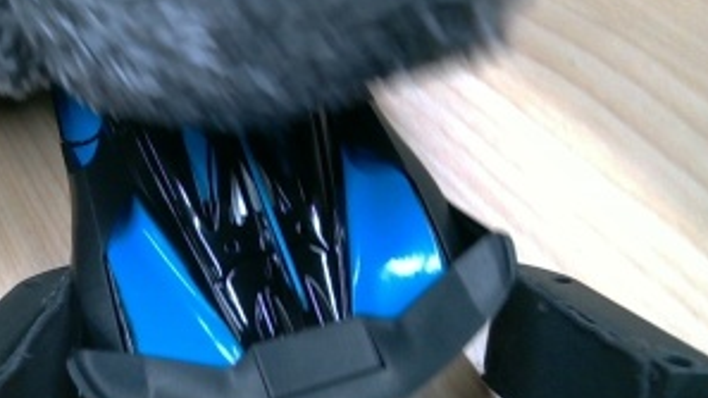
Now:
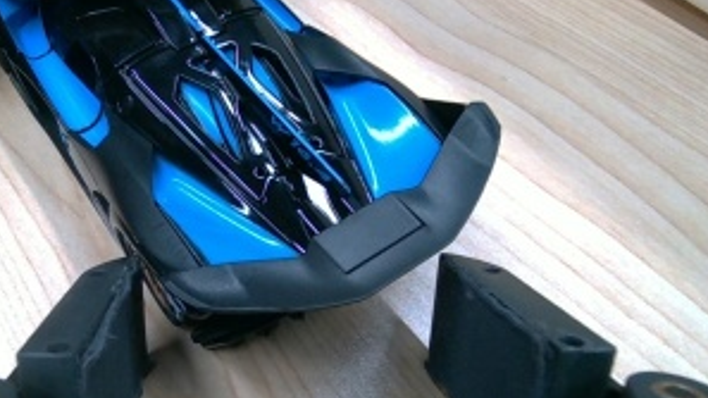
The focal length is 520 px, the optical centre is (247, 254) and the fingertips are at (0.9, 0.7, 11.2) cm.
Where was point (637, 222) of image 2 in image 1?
[707, 220]
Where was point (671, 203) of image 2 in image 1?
out of view
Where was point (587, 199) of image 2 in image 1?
[658, 195]
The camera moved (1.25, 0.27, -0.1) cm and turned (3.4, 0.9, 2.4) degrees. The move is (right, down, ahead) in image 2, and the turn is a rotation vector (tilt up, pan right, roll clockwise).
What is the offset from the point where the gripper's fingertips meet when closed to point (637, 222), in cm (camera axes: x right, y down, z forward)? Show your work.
Match in image 1: (707, 220)
Lens distortion: small
Corrected for the turn = (707, 220) rotated by (-3.4, -0.9, -2.4) degrees = (690, 232)
Shift in x = 690 − 637 = 53 px
Pixels from centre = 690 − 247 = 443 px
Depth = (focal length × move right − pixels from centre × move ahead) ÷ shift = (520 × 1.25 − 443 × (-0.1)) ÷ 53 = (650 − (-44.3)) ÷ 53 = 694.3 ÷ 53 = 13.1 cm
Right of the camera = (x − centre x) × depth ÷ focal length = (637 − 247) × 13.1 ÷ 520 = 9.8 cm
Down from the camera = (y − centre y) × depth ÷ focal length = (222 − 254) × 13.1 ÷ 520 = -0.8 cm
From the fingertips = (right, down, depth) − fingertips = (9.8, -0.8, 13.1) − (0.9, 0.7, 11.2) = (8.9, -1.5, 1.9) cm
Is that point where the fingertips would close? no
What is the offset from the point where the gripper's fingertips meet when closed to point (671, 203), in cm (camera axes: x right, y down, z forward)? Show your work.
Match in image 1: out of view, so can't triangulate
Depth by eye ≈ 12.8 cm
Right of the camera ≈ 10.6 cm
Down from the camera ≈ -1.3 cm
From the fingertips = (right, down, depth) − fingertips = (10.6, -1.3, 12.8) − (0.9, 0.7, 11.2) = (9.7, -2.0, 1.6) cm
Is that point where the fingertips would close? no
